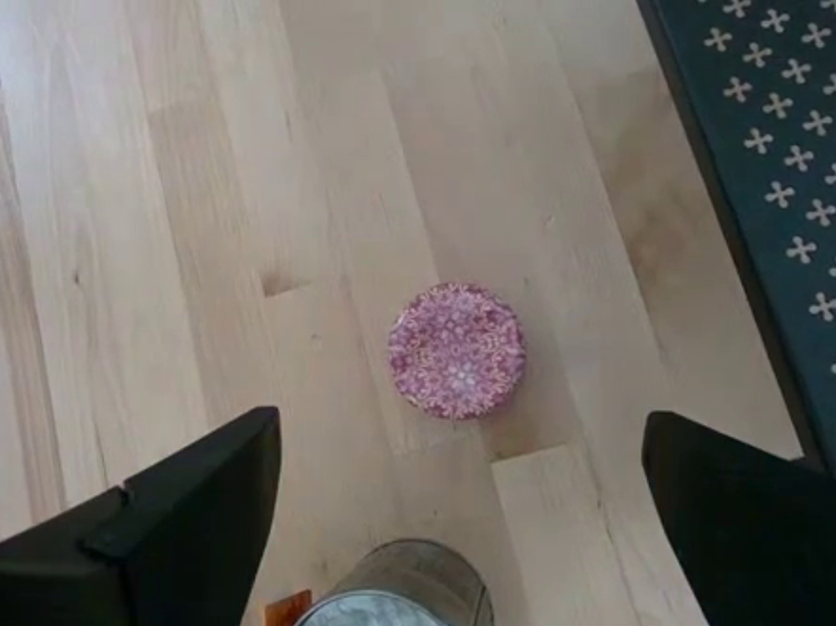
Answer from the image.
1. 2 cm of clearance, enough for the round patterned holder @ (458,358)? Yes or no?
No
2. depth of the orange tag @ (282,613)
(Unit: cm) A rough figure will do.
About 24 cm
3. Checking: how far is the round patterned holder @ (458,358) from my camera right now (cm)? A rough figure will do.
About 27 cm
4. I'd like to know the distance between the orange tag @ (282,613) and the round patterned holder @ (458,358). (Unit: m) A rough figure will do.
About 0.13 m
